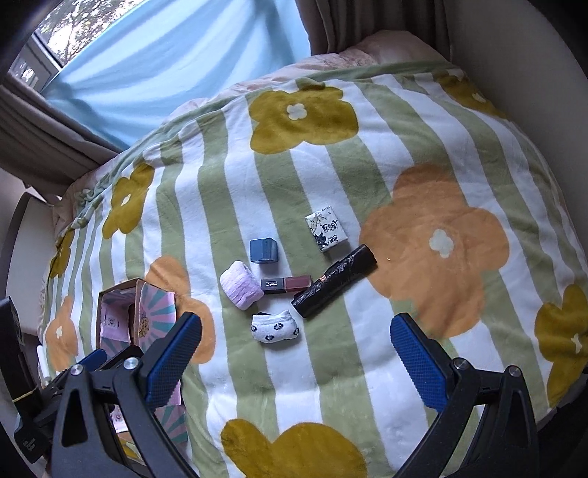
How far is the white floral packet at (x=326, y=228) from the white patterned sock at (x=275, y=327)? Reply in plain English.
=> Close to 6.5 inches.
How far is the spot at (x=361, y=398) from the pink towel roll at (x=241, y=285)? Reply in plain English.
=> Close to 9.5 inches.
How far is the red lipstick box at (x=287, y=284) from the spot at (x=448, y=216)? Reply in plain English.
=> Close to 11.2 inches.
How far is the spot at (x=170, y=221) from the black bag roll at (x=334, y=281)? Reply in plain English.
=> Close to 14.8 inches.
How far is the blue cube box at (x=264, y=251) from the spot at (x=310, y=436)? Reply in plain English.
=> Close to 11.3 inches.
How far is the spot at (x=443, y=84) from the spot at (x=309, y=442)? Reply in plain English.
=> Close to 32.8 inches.
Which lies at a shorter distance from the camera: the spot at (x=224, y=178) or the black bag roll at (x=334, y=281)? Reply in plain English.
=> the black bag roll at (x=334, y=281)
